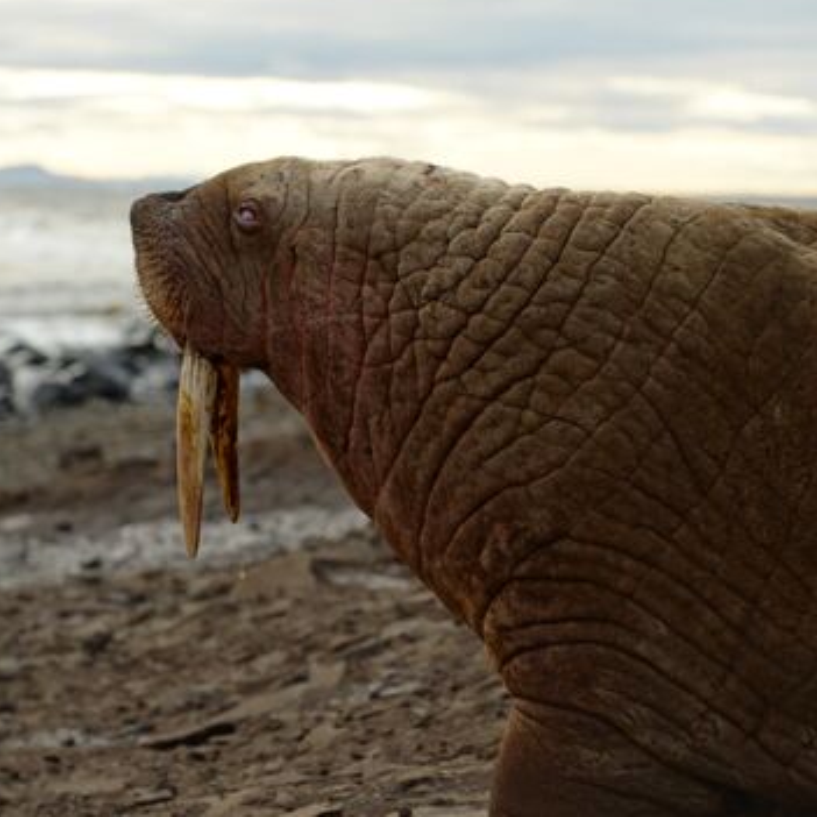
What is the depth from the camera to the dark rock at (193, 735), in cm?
769.1
